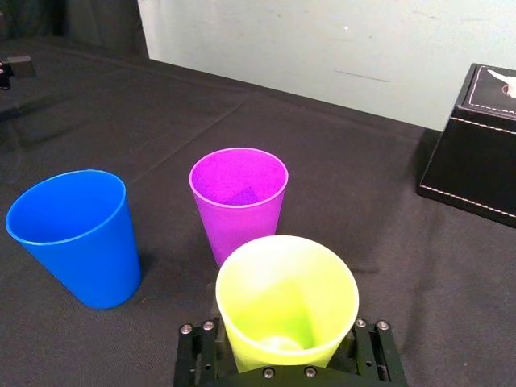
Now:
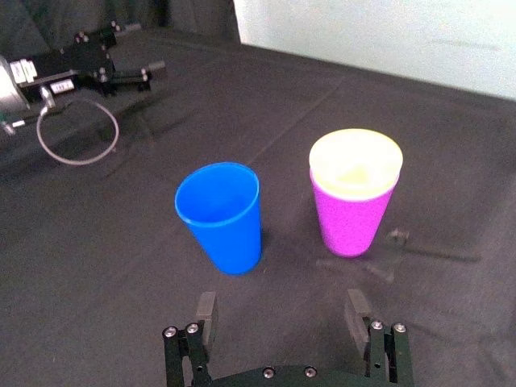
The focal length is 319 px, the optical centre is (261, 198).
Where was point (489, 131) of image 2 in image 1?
[382, 147]
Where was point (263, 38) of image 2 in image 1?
[173, 57]
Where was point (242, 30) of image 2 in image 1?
[151, 48]
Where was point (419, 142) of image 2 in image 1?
[319, 156]
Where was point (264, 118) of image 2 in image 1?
[161, 131]
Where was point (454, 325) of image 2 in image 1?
hidden
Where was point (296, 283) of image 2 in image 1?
[181, 313]
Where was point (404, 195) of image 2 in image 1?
[304, 208]
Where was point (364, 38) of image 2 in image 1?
[273, 65]
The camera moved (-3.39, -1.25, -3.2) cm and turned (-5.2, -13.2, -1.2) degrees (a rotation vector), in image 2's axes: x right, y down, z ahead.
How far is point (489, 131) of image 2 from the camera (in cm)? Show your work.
Match in image 1: (382, 147)
Lens distortion: small
With the camera's turn undone = (382, 147) rotated by (5.2, 13.2, 1.2) degrees = (481, 112)
Shift in y = 112 - 131 = -19 px
Pixels from centre = 112 - 198 = -86 px
Depth = (focal length * move down - pixels from centre * move ahead) / shift = (319 * (-1.25) - (-86) * (-3.2)) / (-19) = (-398.75 - 275.2) / (-19) = -673.95 / (-19) = 35.5 cm
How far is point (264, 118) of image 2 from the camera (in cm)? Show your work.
Match in image 1: (161, 131)
Lens distortion: small
With the camera's turn undone = (161, 131) rotated by (5.2, 13.2, 1.2) degrees = (238, 102)
Shift in x = 238 - 264 = -26 px
Pixels from centre = 238 - 261 = -23 px
Depth = (focal length * move right - pixels from centre * move ahead) / shift = (319 * (-3.39) - (-23) * (-3.2)) / (-26) = (-1081.41 - 73.6) / (-26) = -1155.01 / (-26) = 44.4 cm
